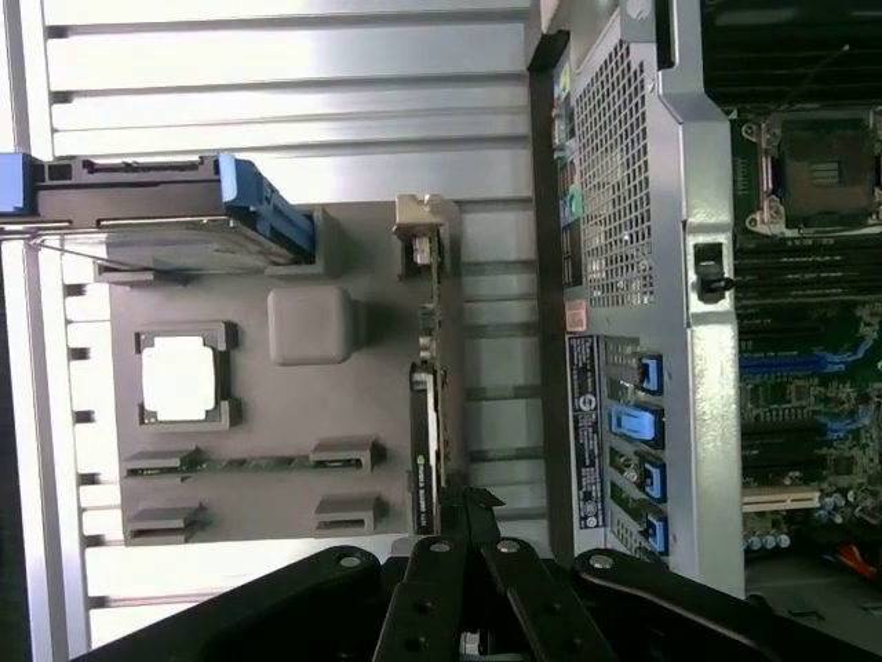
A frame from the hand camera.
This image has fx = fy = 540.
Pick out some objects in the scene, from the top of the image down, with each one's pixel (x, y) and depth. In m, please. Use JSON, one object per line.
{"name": "silver computer case", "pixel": [653, 175], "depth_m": 0.199}
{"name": "green motherboard", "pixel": [808, 244], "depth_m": 0.330}
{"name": "gray rounded square block", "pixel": [308, 323], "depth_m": 0.200}
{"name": "gray component tray", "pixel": [287, 410], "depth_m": 0.342}

